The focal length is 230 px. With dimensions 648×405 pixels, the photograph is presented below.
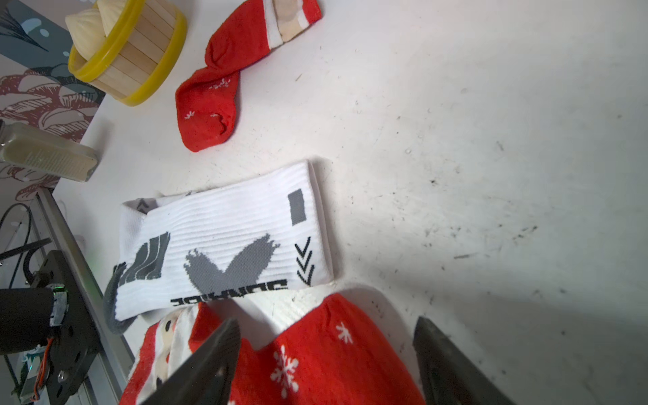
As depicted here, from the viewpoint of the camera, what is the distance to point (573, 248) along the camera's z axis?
105 mm

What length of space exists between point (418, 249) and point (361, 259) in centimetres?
3.4

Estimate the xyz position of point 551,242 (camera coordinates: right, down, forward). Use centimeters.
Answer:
(10.8, 1.9, 10.9)

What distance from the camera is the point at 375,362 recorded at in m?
0.12

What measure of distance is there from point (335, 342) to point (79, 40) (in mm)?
488

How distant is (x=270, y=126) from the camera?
0.691 feet

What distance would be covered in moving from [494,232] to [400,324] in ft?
0.22

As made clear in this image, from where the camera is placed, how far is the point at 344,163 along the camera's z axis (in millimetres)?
167

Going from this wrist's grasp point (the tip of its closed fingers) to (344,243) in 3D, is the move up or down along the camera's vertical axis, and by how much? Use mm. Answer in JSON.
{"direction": "up", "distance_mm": 24}

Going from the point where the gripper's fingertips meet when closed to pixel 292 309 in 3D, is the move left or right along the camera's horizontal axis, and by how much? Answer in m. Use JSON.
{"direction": "left", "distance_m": 0.023}

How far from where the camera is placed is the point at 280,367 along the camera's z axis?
0.14 metres

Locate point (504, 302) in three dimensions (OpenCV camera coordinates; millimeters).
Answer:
(87, 46, 110)

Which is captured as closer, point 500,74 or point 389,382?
point 389,382

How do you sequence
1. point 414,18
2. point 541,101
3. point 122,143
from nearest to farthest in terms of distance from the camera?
point 541,101
point 414,18
point 122,143

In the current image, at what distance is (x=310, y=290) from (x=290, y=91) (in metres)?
0.16

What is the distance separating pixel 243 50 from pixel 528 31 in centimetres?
24.2

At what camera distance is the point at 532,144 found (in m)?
0.12

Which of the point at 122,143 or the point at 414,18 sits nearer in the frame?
the point at 414,18

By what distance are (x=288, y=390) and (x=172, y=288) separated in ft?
0.35

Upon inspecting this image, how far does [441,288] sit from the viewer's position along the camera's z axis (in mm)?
123

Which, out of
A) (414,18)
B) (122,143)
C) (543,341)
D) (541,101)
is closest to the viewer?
(543,341)

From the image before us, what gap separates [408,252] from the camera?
134 millimetres

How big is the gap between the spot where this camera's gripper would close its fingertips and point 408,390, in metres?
0.06

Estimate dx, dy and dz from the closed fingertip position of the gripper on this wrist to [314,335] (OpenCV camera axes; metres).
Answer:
(-0.007, 0.027, 0.045)

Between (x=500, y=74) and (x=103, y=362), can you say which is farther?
(x=103, y=362)

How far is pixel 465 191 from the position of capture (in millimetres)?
129

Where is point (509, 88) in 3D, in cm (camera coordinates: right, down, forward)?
(10.8, -6.1, 13.3)
